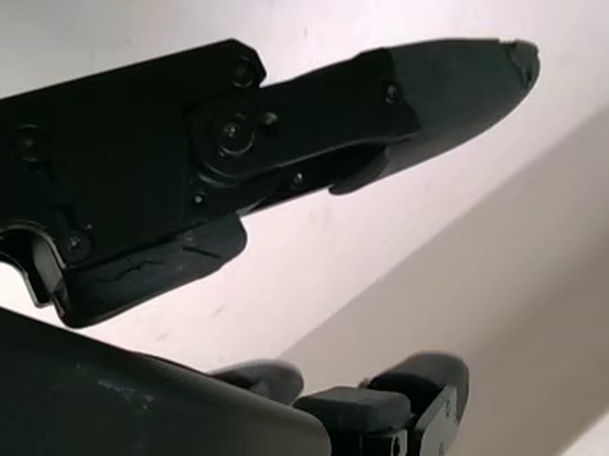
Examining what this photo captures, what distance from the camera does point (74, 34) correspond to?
0.257 m

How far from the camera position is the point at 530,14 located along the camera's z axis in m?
0.465

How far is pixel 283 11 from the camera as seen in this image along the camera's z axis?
317 mm

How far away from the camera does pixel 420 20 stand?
391 mm
